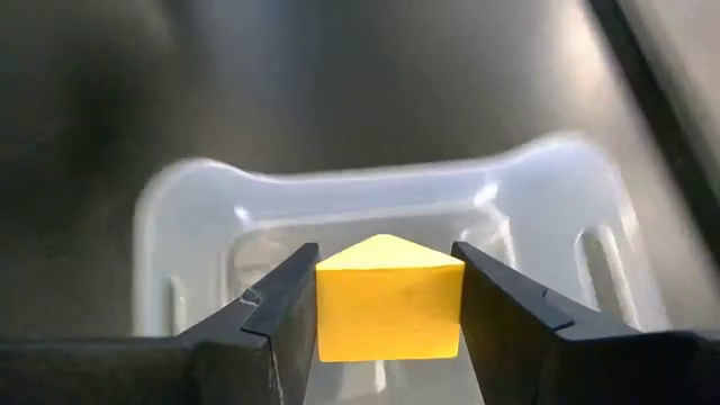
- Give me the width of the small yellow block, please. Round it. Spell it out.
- Four centimetres.
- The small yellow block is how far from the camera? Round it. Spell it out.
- Nine centimetres.
